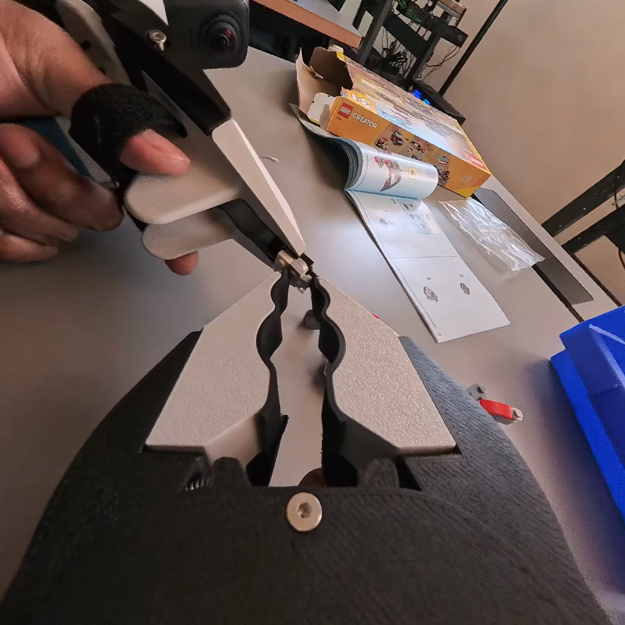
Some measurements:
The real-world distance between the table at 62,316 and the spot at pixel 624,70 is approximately 303.9cm.
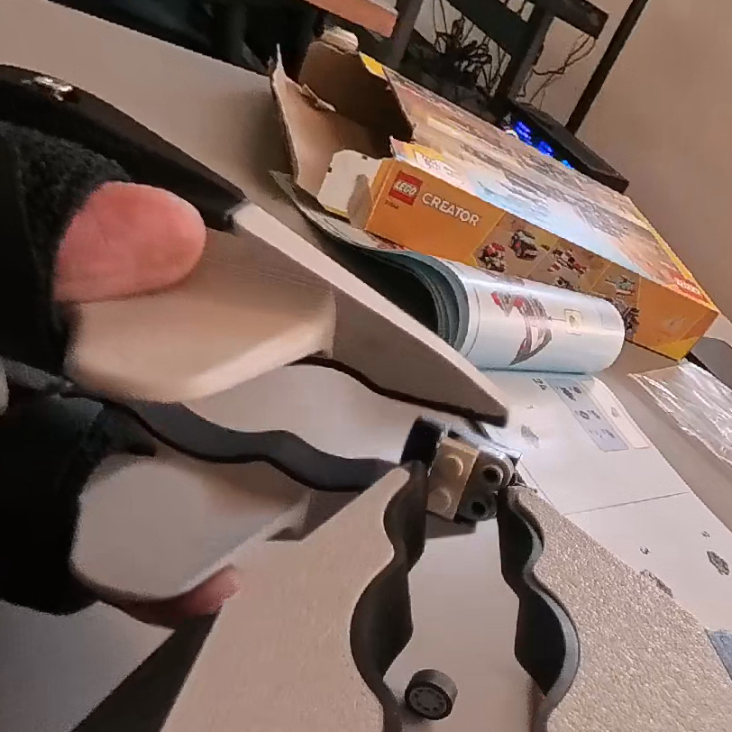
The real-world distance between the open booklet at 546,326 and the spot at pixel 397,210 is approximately 12.7cm.
